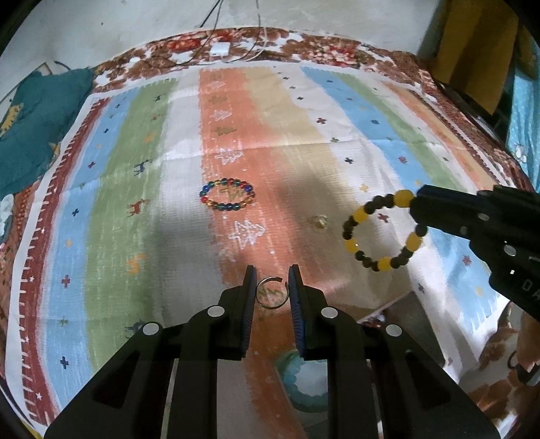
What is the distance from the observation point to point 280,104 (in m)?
0.415

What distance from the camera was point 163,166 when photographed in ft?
0.962

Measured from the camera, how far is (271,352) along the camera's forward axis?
0.179 meters

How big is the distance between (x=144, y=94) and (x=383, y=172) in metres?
0.601

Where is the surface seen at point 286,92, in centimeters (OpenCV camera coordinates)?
(3.9, -30.7, 44.9)

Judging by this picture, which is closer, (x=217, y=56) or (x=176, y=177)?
(x=176, y=177)

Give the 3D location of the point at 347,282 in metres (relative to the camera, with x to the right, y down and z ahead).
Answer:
(0.088, 0.071, 0.225)

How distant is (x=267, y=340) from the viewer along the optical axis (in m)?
0.186

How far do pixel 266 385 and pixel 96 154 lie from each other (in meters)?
0.472

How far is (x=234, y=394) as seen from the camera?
0.149 metres

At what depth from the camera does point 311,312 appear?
3.15 inches

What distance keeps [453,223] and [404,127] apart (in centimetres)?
49.6

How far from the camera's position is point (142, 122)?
0.356m

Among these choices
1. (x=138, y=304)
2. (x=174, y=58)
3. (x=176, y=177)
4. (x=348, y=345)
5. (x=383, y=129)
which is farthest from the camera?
(x=174, y=58)

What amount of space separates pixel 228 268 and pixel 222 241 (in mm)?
33

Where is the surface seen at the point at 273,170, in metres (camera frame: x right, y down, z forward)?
(0.005, -0.071, 0.305)

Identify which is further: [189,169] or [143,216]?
[189,169]

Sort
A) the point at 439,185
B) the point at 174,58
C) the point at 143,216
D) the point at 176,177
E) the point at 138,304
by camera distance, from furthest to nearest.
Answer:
the point at 174,58 → the point at 439,185 → the point at 176,177 → the point at 143,216 → the point at 138,304

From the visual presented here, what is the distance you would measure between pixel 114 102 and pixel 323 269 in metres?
0.666

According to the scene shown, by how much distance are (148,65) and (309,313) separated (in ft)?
2.874

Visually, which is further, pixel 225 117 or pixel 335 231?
pixel 225 117

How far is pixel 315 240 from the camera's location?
0.819 feet

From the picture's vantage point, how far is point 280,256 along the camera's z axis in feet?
0.772
